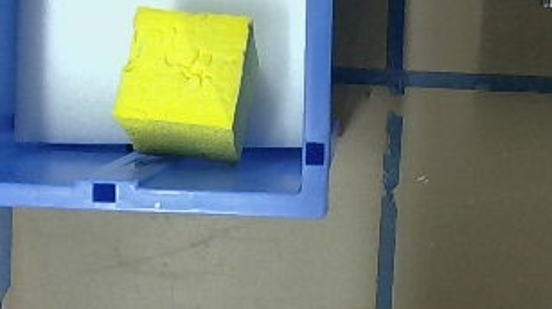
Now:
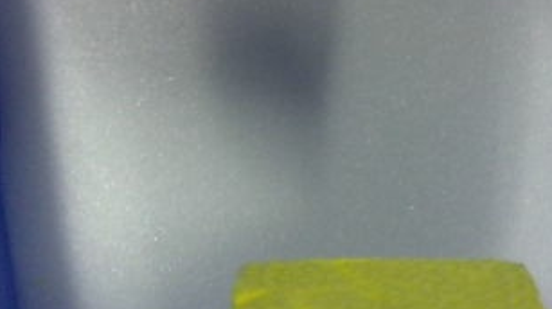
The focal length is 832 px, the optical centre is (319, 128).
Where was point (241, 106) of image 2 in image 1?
out of view
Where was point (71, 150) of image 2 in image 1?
out of view
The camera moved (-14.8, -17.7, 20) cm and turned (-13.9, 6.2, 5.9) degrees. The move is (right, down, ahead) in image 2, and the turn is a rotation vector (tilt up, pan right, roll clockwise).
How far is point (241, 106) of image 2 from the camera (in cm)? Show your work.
In image 1: out of view, so can't triangulate
Estimated depth: about 23.4 cm
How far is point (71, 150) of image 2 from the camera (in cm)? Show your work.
In image 1: out of view, so can't triangulate
Estimated depth: about 23.4 cm
